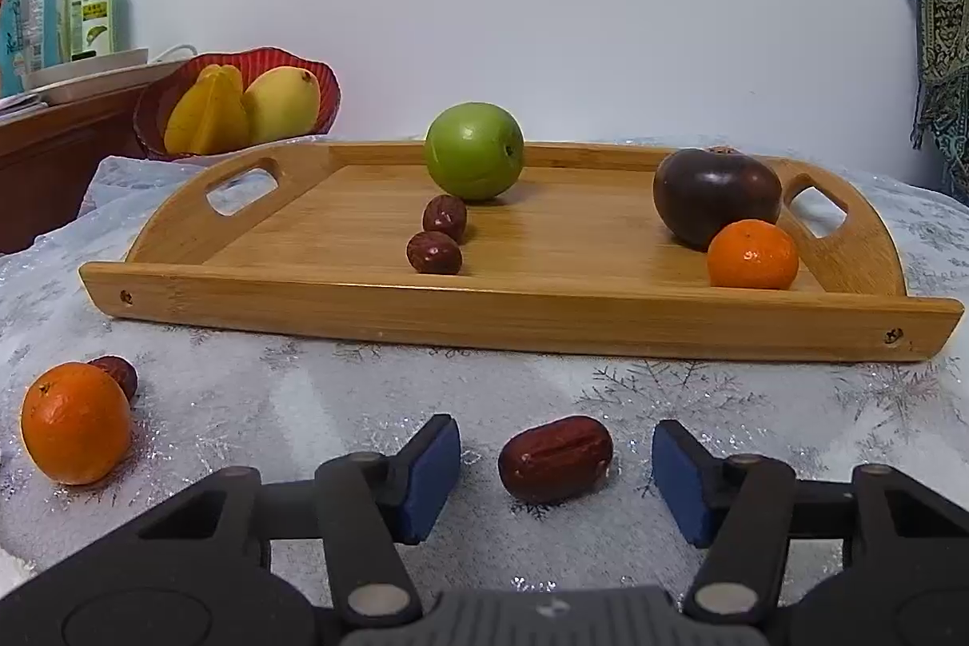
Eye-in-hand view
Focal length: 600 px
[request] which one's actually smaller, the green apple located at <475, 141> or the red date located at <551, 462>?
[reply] the red date
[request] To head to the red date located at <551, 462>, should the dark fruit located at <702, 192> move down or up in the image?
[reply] down
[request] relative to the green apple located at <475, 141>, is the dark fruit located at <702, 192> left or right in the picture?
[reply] right
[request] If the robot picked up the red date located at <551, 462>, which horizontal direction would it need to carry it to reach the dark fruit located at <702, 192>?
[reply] right
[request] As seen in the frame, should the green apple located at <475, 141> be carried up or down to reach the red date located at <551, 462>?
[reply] down
